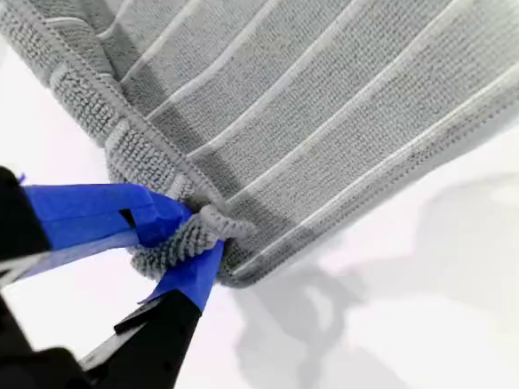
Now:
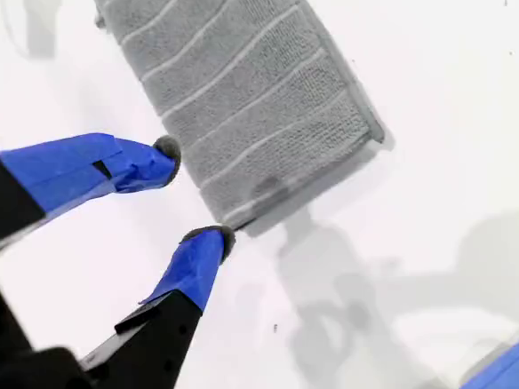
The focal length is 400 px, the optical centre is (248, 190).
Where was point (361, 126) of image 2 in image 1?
moved
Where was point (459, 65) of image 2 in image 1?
out of view
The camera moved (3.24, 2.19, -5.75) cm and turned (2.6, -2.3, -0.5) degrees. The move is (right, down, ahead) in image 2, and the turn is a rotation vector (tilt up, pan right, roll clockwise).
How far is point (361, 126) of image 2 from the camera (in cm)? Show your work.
In image 1: it moved, so can't triangulate
Depth ≈ 18.2 cm
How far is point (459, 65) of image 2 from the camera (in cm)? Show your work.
In image 1: out of view, so can't triangulate
Depth ≈ 16.8 cm
